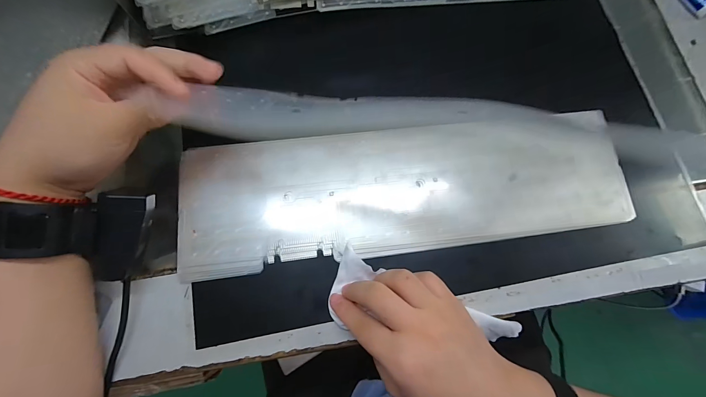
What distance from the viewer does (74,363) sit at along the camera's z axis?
232mm

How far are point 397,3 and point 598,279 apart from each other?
33.5 centimetres

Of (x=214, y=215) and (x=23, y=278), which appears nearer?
(x=23, y=278)

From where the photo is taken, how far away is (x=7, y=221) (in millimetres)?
194

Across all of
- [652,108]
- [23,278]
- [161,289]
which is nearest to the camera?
[23,278]

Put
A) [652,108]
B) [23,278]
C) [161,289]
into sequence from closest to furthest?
[23,278] < [161,289] < [652,108]

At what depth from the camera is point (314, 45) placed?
0.386 m

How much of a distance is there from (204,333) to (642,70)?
0.512m

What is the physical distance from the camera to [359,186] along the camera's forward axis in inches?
11.24

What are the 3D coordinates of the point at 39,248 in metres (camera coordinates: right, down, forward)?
(-0.209, 0.034, 0.201)

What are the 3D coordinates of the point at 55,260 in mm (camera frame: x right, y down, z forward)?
(-213, 45, 216)

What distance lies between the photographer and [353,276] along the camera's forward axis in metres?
0.266

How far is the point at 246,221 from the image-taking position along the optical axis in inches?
10.96

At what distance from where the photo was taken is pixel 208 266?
0.271 metres

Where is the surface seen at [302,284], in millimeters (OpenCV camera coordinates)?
(-45, 77, 271)

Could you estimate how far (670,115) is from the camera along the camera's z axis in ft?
1.022

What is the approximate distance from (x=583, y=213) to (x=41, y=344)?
17.64 inches

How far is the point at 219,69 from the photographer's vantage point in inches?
9.44

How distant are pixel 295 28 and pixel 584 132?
1.101 feet

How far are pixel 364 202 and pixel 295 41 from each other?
235 mm

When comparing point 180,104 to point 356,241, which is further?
point 356,241

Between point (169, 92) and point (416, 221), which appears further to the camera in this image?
point (416, 221)

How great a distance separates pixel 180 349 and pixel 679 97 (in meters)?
0.551
